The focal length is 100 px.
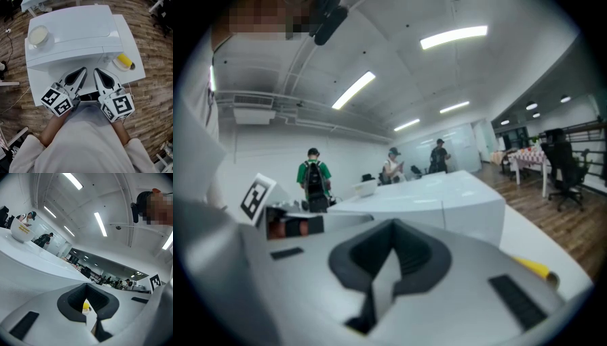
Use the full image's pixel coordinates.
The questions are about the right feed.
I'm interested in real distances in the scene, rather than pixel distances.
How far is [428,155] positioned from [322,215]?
5507 mm

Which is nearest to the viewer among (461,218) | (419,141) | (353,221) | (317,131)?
(353,221)

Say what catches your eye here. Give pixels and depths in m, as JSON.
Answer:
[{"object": "microwave", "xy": [444, 197], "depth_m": 0.179}]

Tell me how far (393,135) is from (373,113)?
2122 mm

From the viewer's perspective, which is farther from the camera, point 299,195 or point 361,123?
point 361,123

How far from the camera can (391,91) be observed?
3.095m

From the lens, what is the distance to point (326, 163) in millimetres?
2816

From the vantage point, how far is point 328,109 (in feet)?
8.876

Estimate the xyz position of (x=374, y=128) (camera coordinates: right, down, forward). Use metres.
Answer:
(-0.949, -2.182, 5.084)

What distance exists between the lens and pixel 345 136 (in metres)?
3.711

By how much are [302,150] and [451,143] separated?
5.905 metres

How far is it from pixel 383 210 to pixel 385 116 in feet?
17.904

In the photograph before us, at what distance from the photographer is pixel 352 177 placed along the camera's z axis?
352.6 cm

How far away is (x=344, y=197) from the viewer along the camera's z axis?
306.5 cm

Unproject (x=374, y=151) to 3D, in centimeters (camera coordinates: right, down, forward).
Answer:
(-90.4, -89.2, 500.0)

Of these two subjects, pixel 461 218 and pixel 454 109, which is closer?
pixel 461 218

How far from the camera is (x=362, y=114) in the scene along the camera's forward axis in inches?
159.92

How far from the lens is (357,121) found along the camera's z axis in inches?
161.38
